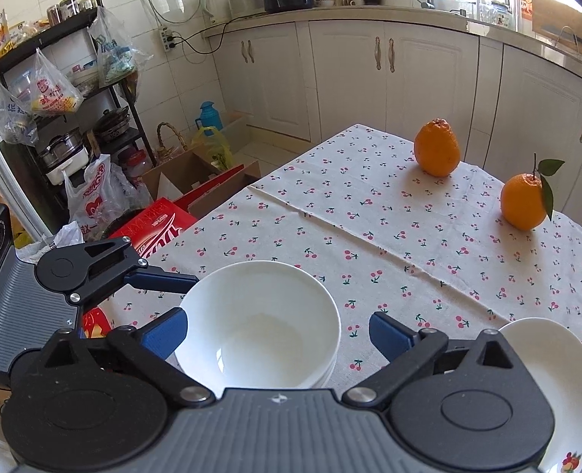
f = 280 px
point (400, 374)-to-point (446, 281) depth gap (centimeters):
21.6
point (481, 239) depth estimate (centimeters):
31.7
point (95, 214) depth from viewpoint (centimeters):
102.0
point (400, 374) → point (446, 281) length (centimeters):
26.1
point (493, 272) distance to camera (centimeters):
27.8
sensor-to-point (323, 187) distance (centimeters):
42.5
